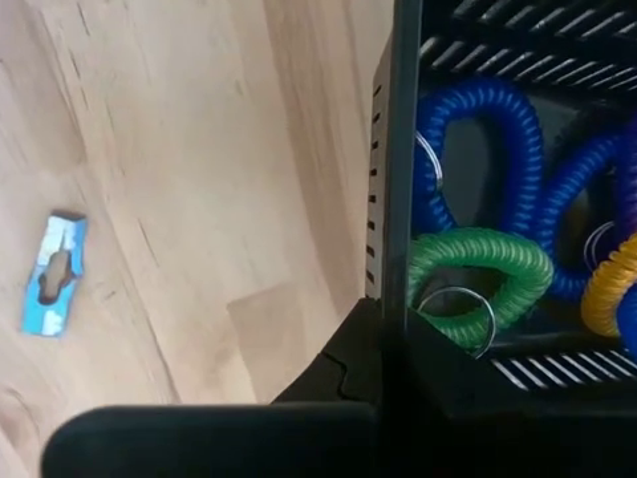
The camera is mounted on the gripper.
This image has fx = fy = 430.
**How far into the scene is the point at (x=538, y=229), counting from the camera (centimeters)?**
About 17.6 cm.

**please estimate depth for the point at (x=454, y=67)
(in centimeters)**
Maybe 16.7 cm.

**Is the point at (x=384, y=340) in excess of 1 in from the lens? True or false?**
true

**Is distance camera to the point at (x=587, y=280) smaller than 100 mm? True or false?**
false

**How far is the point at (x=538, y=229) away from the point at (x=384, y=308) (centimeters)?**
It comes to 12.0 cm.

